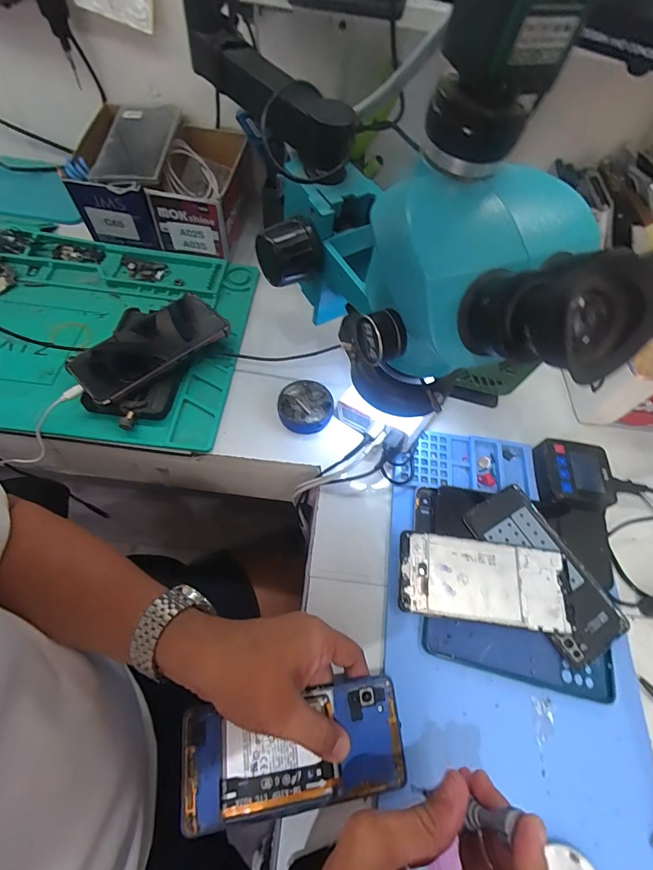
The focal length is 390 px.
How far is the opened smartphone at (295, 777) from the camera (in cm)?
28.8
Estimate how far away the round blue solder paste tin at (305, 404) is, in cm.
45.0
